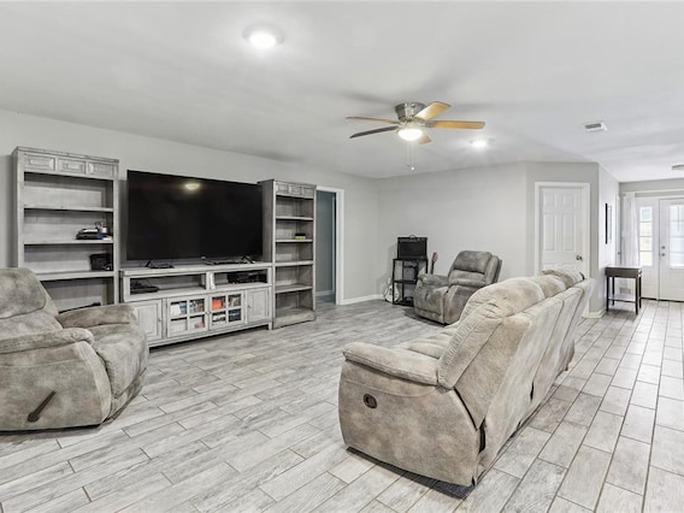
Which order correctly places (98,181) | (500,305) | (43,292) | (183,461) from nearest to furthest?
1. (500,305)
2. (183,461)
3. (43,292)
4. (98,181)

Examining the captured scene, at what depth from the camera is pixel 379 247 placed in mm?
7777

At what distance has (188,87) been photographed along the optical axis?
3064 millimetres

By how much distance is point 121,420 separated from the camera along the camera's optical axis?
2.58 meters

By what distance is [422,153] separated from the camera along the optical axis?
17.8ft

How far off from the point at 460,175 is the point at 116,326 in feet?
18.1

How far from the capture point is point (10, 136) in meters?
3.65

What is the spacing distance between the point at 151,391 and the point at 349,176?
5.12 m

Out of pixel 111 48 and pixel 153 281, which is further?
pixel 153 281

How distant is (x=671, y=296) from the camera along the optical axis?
24.3ft

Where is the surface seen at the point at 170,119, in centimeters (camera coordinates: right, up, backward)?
(-174, 139, -388)

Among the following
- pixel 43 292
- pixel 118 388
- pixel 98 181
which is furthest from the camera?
pixel 98 181

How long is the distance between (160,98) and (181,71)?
64cm

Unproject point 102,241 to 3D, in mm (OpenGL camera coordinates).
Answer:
(-2406, 152, -3845)

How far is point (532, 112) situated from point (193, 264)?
4194 millimetres

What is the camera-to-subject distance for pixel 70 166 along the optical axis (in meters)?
3.64

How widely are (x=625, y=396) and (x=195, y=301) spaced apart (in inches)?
165

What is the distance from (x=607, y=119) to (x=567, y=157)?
5.92ft

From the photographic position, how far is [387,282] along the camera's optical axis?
761 cm

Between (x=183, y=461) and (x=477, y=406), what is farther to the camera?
(x=183, y=461)

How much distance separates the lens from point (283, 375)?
11.3 feet

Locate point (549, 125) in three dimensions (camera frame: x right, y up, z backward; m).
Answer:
(2.18, 1.37, -4.01)
